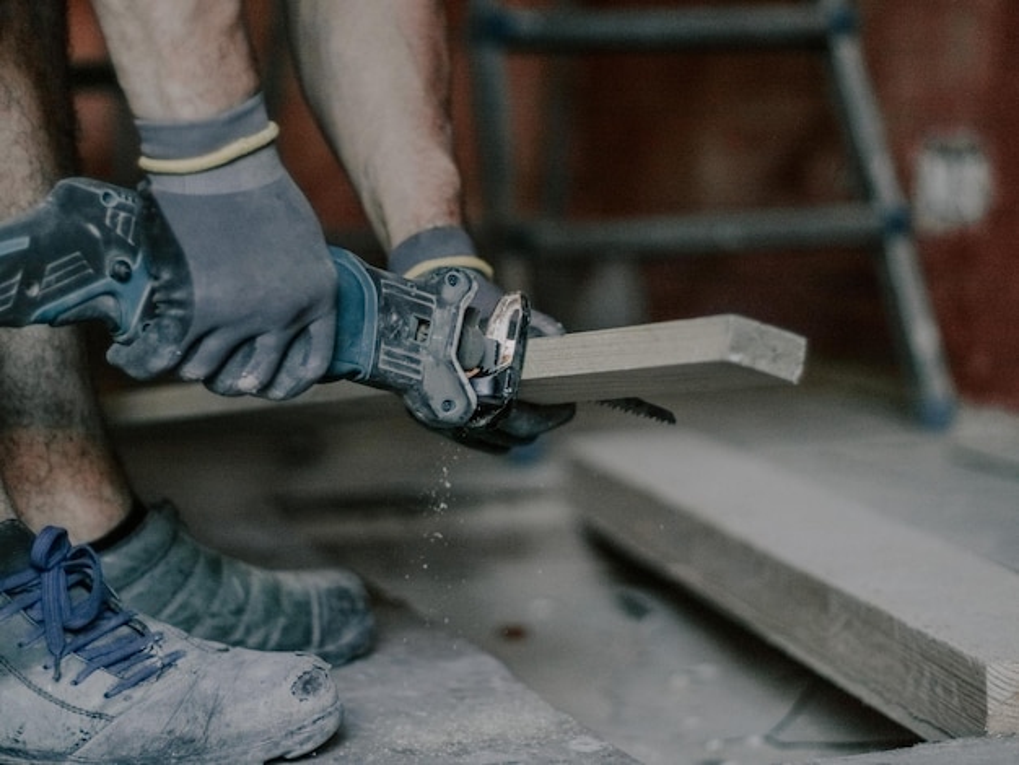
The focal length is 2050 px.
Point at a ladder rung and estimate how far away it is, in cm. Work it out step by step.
Location: (700, 233)
Opposite edges: (508, 240), (883, 227)
Apparent size = sqrt((883 - 508)^2 + (240 - 227)^2) = 375 px
Actual size ≈ 41.2 cm
Distance = focal length * actual size / apparent size = 2050 * 41.2 / 375 = 225.2 cm
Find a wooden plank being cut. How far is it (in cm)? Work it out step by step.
Location: (554, 370)
Opposite edges: (109, 409), (803, 345)
Apparent size = sqrt((803 - 109)^2 + (409 - 345)^2) = 697 px
Actual size ≈ 44.2 cm
Distance = focal length * actual size / apparent size = 2050 * 44.2 / 697 = 130.0 cm
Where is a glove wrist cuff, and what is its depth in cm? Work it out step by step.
Location: (205, 139)
Opposite edges: (139, 160), (275, 124)
Apparent size = sqrt((275 - 139)^2 + (160 - 124)^2) = 141 px
Actual size ≈ 8.4 cm
Distance = focal length * actual size / apparent size = 2050 * 8.4 / 141 = 122.1 cm
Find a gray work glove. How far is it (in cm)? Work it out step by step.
Location: (231, 262)
Opposite edges: (209, 122), (254, 393)
Apparent size = sqrt((254 - 209)^2 + (393 - 122)^2) = 275 px
Actual size ≈ 16.2 cm
Distance = focal length * actual size / apparent size = 2050 * 16.2 / 275 = 120.8 cm
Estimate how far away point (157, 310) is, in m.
1.22
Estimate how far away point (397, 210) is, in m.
1.49
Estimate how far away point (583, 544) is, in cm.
210.7
